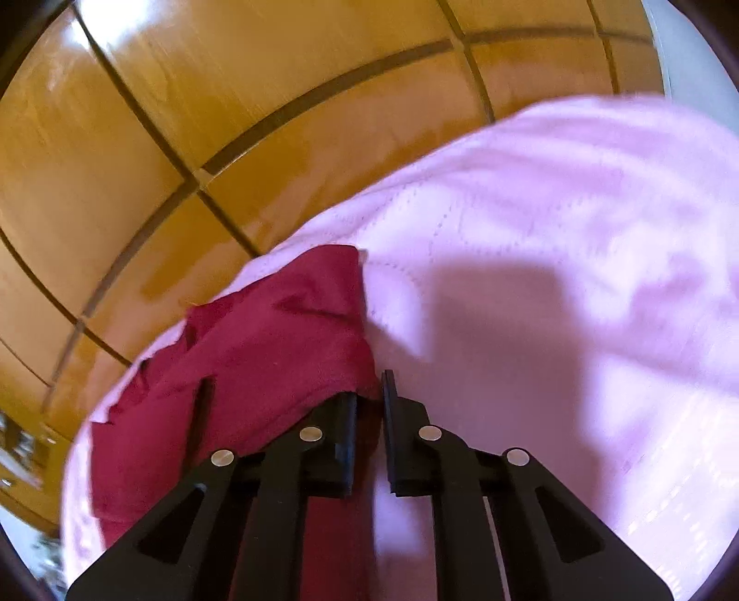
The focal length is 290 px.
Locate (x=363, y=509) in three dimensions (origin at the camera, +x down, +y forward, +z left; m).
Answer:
(0.092, 0.107, 0.002)

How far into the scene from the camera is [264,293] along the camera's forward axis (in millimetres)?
204

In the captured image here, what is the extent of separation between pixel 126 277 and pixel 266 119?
0.287 m

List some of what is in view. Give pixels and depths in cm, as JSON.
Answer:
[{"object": "garment", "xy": [277, 347], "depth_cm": 17.3}, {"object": "wooden wall", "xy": [231, 93], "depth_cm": 20.8}]

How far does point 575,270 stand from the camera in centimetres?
12.6

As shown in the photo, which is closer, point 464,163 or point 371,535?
point 371,535

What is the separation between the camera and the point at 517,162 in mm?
202

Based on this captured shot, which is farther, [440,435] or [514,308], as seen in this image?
[514,308]

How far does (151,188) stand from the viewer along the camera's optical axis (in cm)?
24.3

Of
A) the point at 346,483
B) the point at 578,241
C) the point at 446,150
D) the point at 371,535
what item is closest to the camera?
the point at 346,483

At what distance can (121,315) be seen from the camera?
1.089 feet

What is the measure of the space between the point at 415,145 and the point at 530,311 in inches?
10.29

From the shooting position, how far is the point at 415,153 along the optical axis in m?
0.310

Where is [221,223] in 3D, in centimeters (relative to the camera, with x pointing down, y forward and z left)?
(-10.0, 30.4, 17.5)

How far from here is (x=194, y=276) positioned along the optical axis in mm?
337

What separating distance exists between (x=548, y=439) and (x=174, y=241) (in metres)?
0.402

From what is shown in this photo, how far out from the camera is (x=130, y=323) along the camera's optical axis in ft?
1.136

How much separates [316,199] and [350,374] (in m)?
0.251
